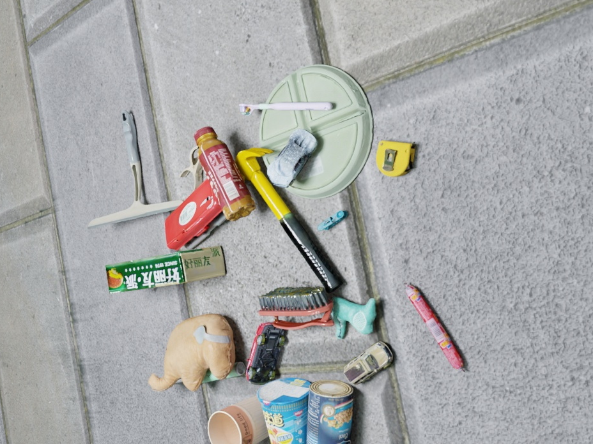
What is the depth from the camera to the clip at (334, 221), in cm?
98.3
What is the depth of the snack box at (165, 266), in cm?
118.0
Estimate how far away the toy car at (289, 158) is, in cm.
96.8
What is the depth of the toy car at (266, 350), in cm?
107.3
